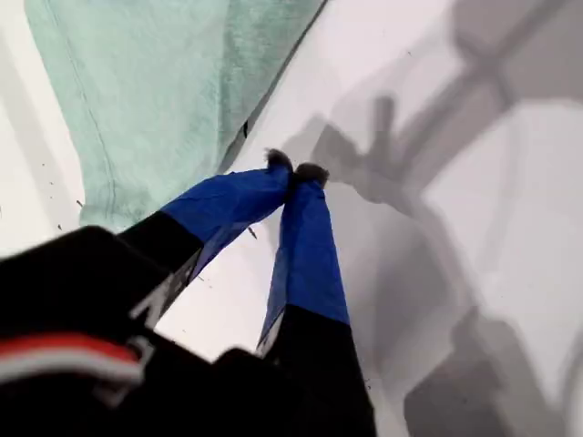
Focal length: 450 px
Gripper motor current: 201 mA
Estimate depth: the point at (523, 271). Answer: 15.2 centimetres
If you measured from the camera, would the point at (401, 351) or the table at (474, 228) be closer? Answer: The table at (474, 228)
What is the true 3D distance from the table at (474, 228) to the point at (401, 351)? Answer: 6.5 centimetres
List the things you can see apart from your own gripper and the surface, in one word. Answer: cloth
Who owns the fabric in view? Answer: Can't tell from the photo
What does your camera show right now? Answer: My gripper with blue-wrapped fingers is over a white surface with shadows on it, next to a pale green cloth.
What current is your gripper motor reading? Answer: 201 mA
